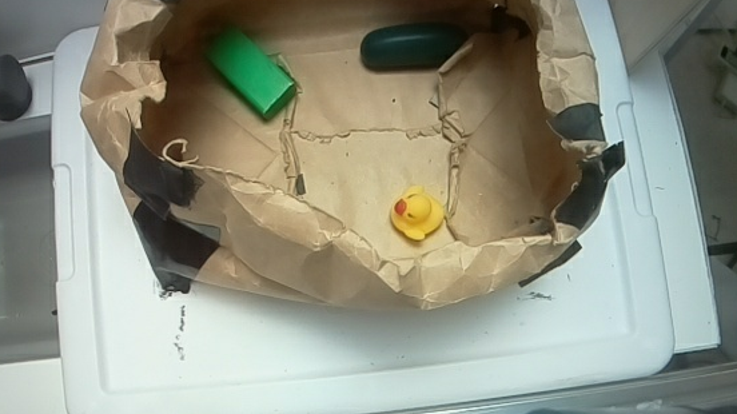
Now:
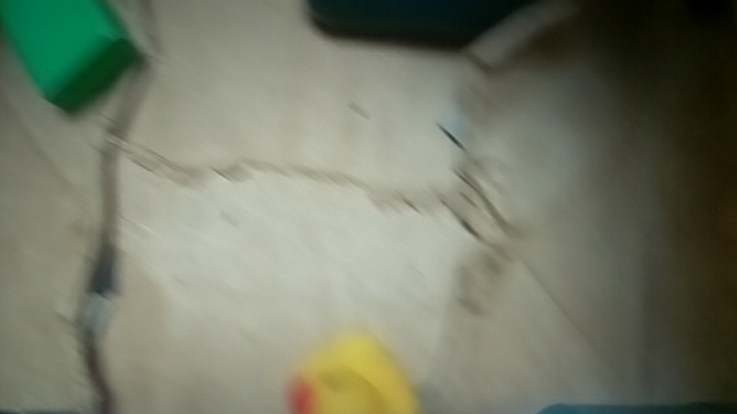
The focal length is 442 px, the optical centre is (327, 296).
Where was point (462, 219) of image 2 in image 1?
[445, 136]
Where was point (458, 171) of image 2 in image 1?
[440, 118]
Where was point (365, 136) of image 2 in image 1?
[398, 110]
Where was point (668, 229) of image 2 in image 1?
[528, 123]
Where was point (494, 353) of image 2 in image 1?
[469, 186]
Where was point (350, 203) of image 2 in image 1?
[397, 139]
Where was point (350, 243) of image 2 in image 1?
[401, 155]
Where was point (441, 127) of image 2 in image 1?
[429, 101]
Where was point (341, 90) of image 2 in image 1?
[383, 93]
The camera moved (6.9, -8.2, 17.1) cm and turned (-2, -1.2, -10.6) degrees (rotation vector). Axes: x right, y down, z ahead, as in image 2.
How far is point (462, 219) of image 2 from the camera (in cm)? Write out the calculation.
Same point in image 1: (445, 136)
Lens distortion: small
With the camera's turn undone = (445, 136) rotated by (2, 1.2, 10.6) degrees = (486, 143)
Shift in y = 143 - 219 = -76 px
Pixels from centre = 143 - 296 = -153 px
Depth = (focal length * move down - pixels from centre * move ahead) / shift = (442 * (-8.2) - (-153) * 17.1) / (-76) = (-3624.4 - (-2616.3)) / (-76) = -1008.1 / (-76) = 13.3 cm
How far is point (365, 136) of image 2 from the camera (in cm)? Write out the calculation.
Same point in image 1: (398, 110)
Lens distortion: small
With the camera's turn undone = (398, 110) rotated by (2, 1.2, 10.6) degrees = (444, 108)
Shift in x = 444 - 365 = 79 px
Pixels from centre = 444 - 327 = 117 px
Depth = (focal length * move right - pixels from centre * move ahead) / shift = (442 * 6.9 - 117 * 17.1) / 79 = (3049.8 - 2000.7) / 79 = 1049.1 / 79 = 13.3 cm
